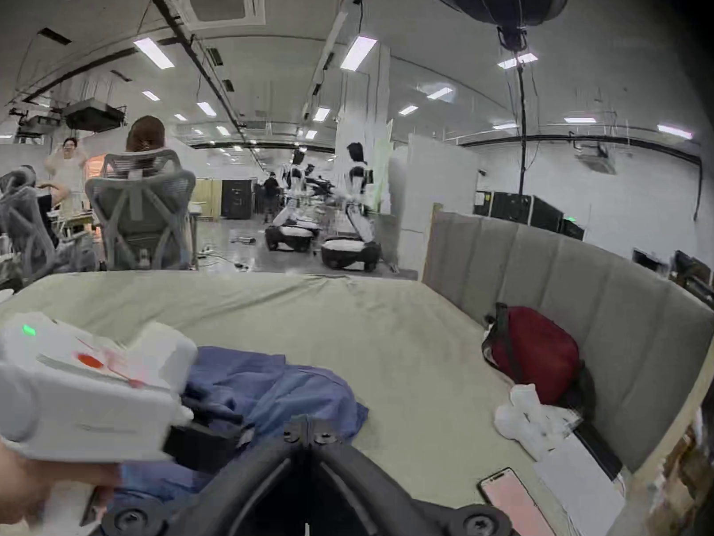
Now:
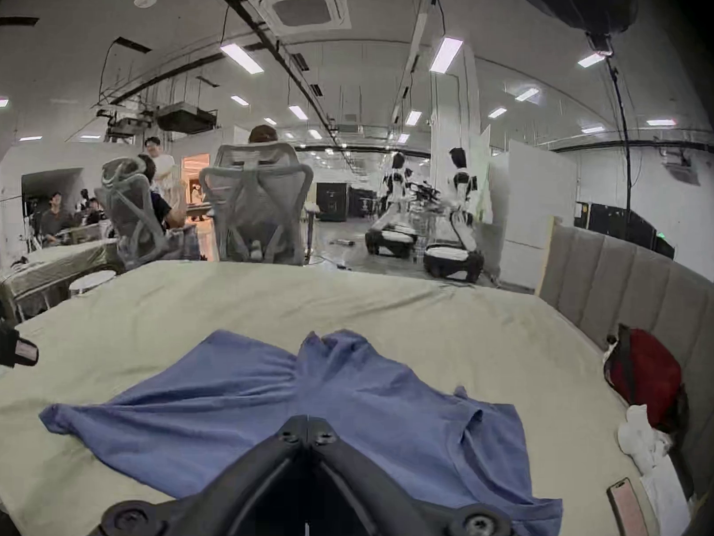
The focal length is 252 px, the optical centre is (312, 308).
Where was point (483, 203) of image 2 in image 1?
[382, 195]
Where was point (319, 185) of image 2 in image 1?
[225, 182]
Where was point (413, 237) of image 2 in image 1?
[313, 231]
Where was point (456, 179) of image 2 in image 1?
[352, 173]
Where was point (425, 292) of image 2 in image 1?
[289, 287]
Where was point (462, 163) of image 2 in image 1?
[359, 158]
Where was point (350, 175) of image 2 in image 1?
[258, 172]
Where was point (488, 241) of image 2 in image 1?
[387, 231]
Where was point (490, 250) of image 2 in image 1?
[389, 240]
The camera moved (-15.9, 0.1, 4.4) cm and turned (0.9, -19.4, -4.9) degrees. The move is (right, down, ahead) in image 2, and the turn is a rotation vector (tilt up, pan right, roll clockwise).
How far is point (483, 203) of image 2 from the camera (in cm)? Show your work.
Match in image 1: (382, 195)
Lens distortion: too large to triangulate
Depth by eye ≈ 266.4 cm
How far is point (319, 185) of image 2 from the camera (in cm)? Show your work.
Match in image 1: (225, 182)
Lens distortion: too large to triangulate
Depth by eye ≈ 724.3 cm
